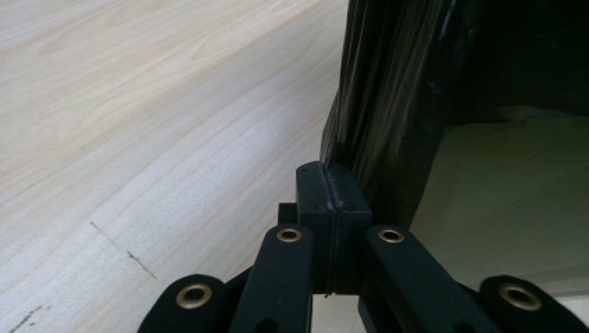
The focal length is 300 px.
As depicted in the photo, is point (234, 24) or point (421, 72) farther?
point (234, 24)

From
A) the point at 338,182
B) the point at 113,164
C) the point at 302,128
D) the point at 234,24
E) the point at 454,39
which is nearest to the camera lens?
the point at 454,39

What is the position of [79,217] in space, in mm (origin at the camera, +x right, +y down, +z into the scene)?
(-109, 26, 152)

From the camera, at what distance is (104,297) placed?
136mm

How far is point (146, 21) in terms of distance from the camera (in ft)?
0.791

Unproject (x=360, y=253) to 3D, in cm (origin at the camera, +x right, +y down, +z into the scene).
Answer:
(1.7, 2.3, 7.9)

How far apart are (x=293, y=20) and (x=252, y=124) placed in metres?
0.135

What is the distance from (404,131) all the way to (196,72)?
0.608 ft

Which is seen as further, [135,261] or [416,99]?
[135,261]

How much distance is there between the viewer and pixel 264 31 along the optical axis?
0.263m

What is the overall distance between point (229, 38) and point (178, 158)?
124 millimetres

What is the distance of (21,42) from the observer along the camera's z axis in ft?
0.674

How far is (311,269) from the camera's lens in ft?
0.202

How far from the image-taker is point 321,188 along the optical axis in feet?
0.304

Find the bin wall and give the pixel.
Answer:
(513, 193)

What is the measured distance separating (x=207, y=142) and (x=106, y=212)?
68 millimetres

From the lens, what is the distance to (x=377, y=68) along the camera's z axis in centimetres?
8.6

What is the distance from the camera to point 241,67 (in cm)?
23.3

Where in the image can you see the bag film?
[388,104]
